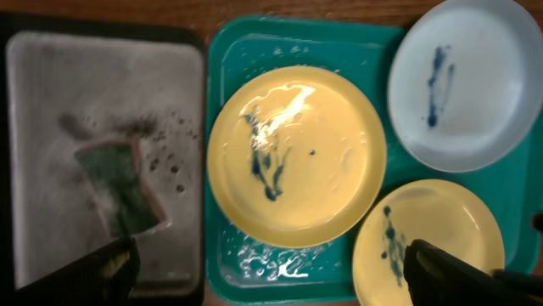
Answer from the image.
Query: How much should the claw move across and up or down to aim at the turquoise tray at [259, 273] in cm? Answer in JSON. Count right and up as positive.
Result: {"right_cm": -1.5, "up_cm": -18.4}
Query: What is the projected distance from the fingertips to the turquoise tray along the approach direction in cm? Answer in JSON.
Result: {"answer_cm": 14.8}
